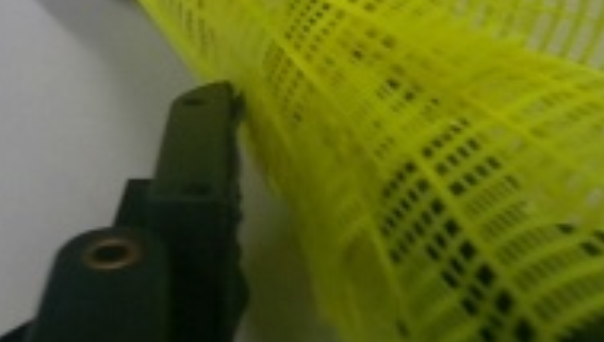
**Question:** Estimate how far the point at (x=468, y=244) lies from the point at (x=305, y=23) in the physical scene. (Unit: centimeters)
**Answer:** About 3.7 cm apart.

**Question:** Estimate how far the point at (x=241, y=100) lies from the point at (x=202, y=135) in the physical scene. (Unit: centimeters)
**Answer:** About 1.4 cm apart.

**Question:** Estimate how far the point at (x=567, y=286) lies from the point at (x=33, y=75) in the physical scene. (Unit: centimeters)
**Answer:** About 10.4 cm apart.

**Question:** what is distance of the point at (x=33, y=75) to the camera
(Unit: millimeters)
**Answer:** Roughly 131 mm.

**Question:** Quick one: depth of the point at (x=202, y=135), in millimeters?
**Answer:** Close to 83 mm.

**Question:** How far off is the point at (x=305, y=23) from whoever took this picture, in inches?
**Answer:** The point at (x=305, y=23) sits about 3.6 in away.

